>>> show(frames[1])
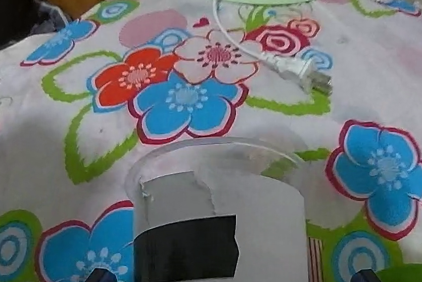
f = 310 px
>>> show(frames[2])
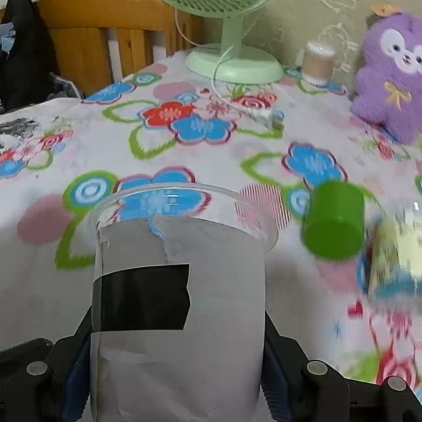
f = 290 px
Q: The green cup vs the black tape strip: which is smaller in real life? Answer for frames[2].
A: the black tape strip
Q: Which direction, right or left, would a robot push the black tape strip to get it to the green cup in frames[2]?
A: right
